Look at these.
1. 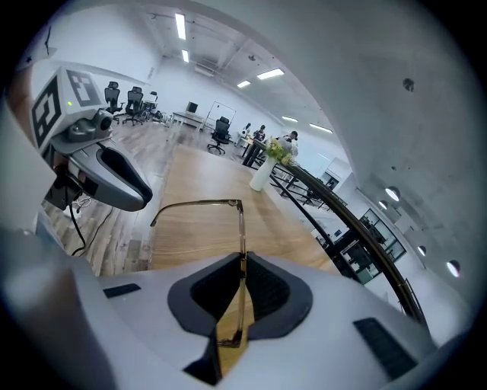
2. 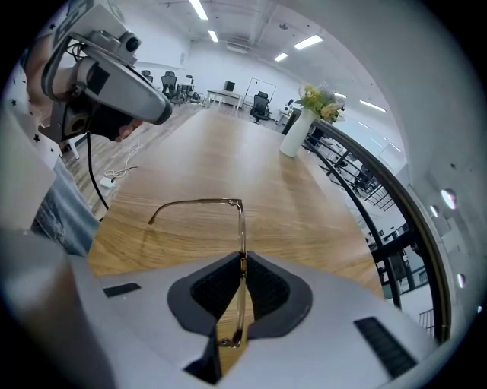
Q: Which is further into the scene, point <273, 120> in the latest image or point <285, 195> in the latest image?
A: point <273, 120> in the latest image
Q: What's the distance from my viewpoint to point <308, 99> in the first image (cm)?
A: 306.3
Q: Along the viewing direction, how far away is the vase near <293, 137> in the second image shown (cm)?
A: 49.1
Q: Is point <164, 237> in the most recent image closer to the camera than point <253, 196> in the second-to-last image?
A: Yes
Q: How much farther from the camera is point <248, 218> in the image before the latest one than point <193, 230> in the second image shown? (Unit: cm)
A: 30.5
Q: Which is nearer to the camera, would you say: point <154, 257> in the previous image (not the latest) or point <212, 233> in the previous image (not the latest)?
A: point <154, 257> in the previous image (not the latest)
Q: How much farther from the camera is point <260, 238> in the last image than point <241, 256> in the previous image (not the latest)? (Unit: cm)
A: 10.8
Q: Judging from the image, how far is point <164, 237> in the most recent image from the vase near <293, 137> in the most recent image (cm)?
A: 60.1
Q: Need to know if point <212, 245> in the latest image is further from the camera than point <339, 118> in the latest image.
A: No
